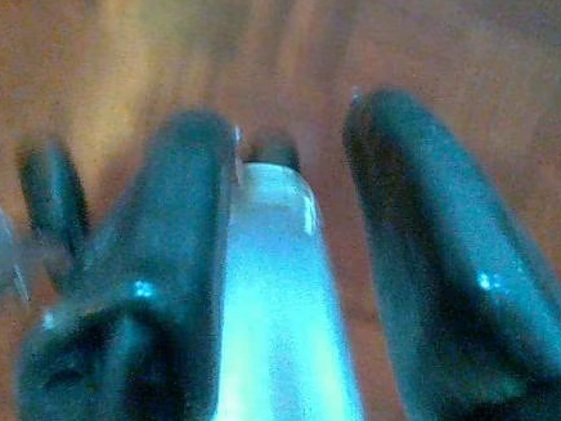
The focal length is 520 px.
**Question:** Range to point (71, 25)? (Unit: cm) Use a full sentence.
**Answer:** From the lens, point (71, 25) is about 65.3 cm away.

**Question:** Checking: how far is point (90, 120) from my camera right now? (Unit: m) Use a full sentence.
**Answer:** The estimated depth of point (90, 120) from the camera is 0.675 m.

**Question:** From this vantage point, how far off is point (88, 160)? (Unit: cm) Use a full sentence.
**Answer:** Along the camera's viewing axis, point (88, 160) is 68.5 cm out.

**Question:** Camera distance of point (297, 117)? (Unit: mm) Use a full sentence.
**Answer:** Measured from the camera, point (297, 117) is 664 mm away.

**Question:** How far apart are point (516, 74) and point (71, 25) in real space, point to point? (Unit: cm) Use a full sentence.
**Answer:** distance from point (516, 74) to point (71, 25) is roughly 57.2 cm

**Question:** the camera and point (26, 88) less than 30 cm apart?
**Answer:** Nope.

